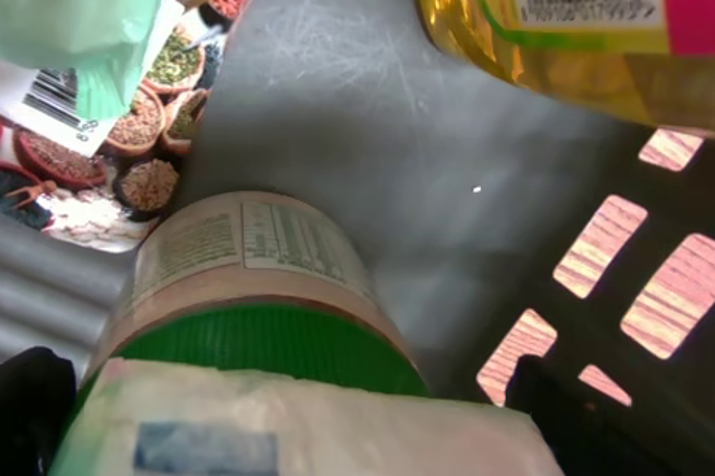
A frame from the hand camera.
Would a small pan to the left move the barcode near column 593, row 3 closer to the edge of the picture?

yes

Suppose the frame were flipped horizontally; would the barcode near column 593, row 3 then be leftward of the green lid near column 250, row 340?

yes

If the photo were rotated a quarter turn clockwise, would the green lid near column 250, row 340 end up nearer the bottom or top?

top

